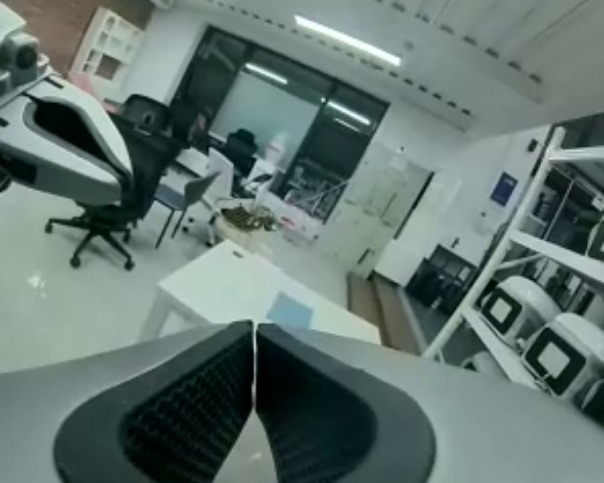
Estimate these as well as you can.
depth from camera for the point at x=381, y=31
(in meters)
2.9 m
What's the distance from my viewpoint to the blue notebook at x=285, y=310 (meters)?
1.1 m
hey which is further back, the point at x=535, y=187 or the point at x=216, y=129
the point at x=216, y=129
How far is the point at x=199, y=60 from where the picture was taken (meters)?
4.5 m
